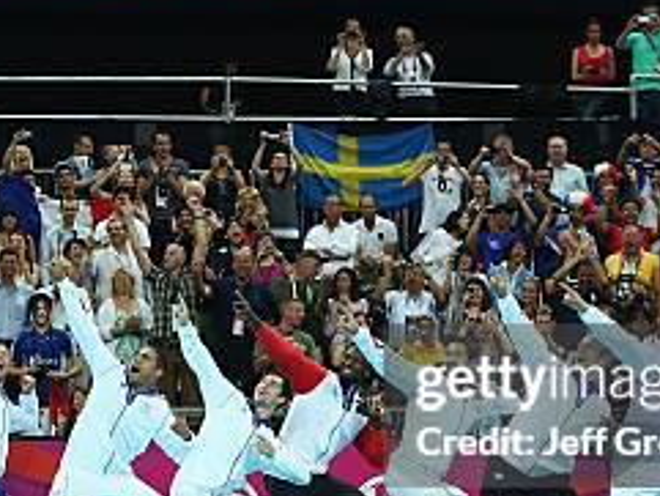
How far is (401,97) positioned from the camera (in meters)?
27.1

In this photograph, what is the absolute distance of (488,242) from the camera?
24143 millimetres

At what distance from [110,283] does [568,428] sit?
211 inches

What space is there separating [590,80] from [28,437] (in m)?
9.72

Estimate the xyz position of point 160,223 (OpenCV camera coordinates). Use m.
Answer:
(-1.52, -0.22, 24.52)

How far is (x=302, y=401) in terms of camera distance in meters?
18.3

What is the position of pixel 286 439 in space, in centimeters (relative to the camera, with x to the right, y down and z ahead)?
(-29, 128, 1837)

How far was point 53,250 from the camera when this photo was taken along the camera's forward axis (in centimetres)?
2367

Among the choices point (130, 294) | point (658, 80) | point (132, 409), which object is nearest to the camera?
point (132, 409)

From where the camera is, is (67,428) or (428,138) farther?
(428,138)

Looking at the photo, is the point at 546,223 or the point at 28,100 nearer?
the point at 546,223

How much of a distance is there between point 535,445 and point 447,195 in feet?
22.9

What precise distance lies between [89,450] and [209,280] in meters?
4.47

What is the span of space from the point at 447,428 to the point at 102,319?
433 cm

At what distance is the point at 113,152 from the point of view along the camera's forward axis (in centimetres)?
2460

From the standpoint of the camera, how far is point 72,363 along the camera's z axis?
21140 mm

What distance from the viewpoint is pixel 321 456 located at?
18.4 metres

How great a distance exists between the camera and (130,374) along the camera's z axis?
20.1 m

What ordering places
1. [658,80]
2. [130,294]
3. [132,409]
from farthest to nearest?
[658,80] > [130,294] > [132,409]

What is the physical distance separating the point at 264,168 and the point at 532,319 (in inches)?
243

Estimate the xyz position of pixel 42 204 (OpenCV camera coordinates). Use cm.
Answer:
(-256, -39, 2441)

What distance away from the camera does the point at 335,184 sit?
84.0ft

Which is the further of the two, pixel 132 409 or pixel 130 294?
pixel 130 294
